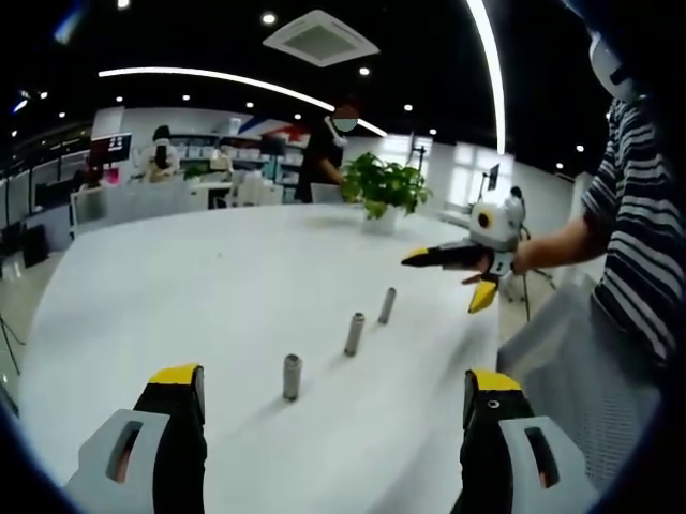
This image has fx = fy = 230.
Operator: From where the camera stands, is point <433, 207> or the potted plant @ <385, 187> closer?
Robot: The potted plant @ <385, 187>.
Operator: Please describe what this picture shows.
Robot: A wide-angle view from a gripper shows a white table in an office-like room, with small cylindrical objects and a leafy plant on it, a person in a striped shirt holding another gripper at the right, and other people in the background.
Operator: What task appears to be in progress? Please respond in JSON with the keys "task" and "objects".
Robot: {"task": "using hand-held grippers to handle small objects on a table", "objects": "small grey cylinders"}
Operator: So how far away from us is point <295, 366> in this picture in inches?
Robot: About 6.9 in.
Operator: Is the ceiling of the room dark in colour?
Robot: Yes, the ceiling is dark.
